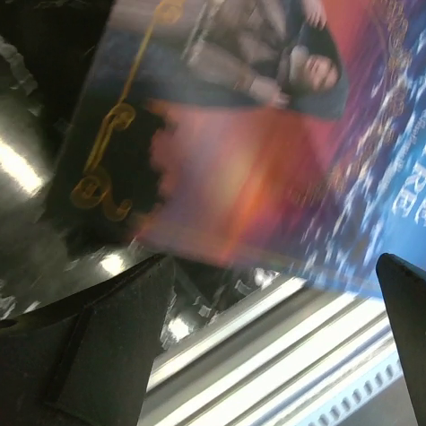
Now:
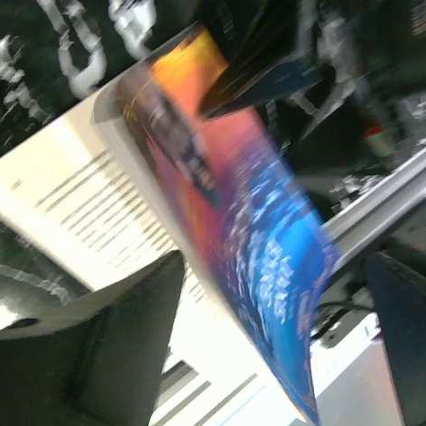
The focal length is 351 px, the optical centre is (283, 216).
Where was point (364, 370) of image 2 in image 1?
out of view
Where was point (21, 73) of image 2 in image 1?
out of view
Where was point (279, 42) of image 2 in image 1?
out of view
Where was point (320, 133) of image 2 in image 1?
out of view
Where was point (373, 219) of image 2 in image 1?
out of view
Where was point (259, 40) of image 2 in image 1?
out of view
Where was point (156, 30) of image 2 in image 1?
out of view
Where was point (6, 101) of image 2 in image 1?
out of view
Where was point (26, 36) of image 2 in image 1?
out of view
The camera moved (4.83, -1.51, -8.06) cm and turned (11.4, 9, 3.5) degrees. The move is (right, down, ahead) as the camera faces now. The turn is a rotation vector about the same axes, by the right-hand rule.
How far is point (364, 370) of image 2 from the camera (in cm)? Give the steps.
In image 1: out of view, so can't triangulate
Depth ≈ 40.7 cm
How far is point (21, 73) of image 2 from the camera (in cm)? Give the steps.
In image 1: out of view, so can't triangulate
Depth ≈ 18.0 cm
